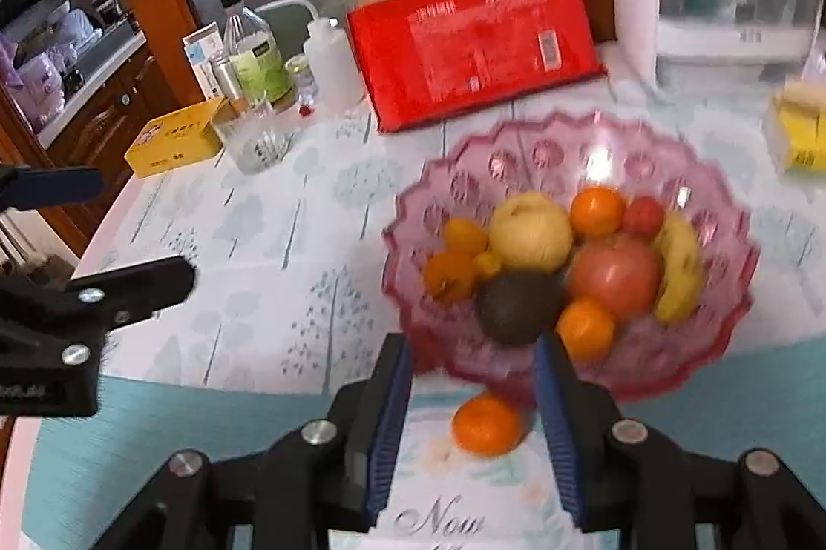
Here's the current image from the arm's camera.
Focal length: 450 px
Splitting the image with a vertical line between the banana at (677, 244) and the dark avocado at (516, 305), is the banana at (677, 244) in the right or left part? Right
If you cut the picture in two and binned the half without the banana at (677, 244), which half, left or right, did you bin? Left
